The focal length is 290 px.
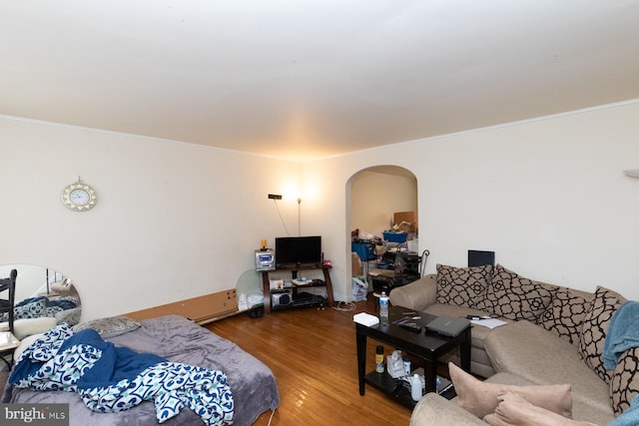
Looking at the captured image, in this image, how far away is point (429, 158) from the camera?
369 centimetres

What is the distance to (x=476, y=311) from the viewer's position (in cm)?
289

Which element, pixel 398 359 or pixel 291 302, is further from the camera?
pixel 291 302

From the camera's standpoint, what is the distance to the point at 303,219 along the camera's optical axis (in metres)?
5.18

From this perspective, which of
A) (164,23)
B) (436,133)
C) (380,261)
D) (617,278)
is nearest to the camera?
(164,23)

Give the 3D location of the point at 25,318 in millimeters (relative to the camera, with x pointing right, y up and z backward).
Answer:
(-2752, -990, -2705)

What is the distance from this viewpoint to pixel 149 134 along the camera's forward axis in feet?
11.1

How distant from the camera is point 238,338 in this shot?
3457 millimetres

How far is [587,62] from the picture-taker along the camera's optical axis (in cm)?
185

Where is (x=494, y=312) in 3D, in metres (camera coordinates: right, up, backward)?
(1.70, -0.97, -2.80)

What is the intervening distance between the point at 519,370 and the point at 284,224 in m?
3.73

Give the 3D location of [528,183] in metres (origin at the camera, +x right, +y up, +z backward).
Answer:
(2.17, 0.31, -3.00)

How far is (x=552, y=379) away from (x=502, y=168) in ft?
6.95

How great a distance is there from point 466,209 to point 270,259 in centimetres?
277

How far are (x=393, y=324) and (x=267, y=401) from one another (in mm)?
1113

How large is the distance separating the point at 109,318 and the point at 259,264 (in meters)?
1.90

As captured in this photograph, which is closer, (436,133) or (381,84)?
(381,84)

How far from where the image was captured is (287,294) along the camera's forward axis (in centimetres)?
440

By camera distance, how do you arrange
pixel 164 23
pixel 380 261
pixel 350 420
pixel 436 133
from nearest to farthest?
pixel 164 23 < pixel 350 420 < pixel 436 133 < pixel 380 261

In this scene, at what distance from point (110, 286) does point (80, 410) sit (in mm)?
1906

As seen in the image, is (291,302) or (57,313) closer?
(57,313)

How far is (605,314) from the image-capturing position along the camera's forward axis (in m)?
1.97

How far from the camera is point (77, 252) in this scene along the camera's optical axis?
3043 millimetres
